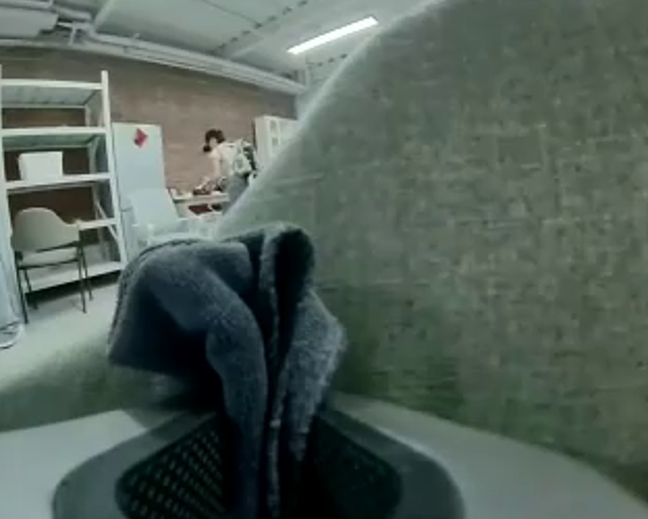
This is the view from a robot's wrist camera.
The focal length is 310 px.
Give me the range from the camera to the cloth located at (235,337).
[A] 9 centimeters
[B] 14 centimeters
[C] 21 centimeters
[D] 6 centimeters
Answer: [A] 9 centimeters
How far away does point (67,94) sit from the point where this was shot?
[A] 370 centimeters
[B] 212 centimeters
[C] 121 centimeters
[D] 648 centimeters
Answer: [B] 212 centimeters
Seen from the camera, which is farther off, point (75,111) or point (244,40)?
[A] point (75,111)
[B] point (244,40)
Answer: [B] point (244,40)
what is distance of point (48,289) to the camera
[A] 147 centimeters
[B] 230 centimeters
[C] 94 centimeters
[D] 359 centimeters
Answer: [B] 230 centimeters
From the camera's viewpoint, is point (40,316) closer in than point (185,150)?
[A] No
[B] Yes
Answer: [B] Yes
